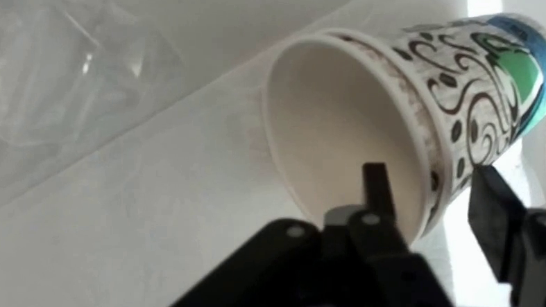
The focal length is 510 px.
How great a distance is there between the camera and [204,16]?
21.1 centimetres

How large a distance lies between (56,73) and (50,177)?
37 mm

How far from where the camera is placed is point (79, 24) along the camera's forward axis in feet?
0.630

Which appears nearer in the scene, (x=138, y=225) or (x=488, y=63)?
(x=488, y=63)

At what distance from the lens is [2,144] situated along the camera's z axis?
0.614ft

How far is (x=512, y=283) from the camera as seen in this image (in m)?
0.130

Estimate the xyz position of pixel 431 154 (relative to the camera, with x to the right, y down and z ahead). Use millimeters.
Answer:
(50, 0, 155)

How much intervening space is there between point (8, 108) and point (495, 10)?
24.8cm

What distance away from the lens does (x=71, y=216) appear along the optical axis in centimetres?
20.0

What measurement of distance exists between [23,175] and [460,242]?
8.92 inches

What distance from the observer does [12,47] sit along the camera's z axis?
18.5cm

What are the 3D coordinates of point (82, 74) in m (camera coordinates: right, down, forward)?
(-0.068, -0.029, 0.195)

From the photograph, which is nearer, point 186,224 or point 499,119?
point 499,119

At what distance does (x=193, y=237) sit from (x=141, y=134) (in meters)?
0.048

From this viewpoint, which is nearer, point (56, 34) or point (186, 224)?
point (56, 34)

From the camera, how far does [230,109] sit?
22.0cm

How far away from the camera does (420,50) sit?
17.3 cm
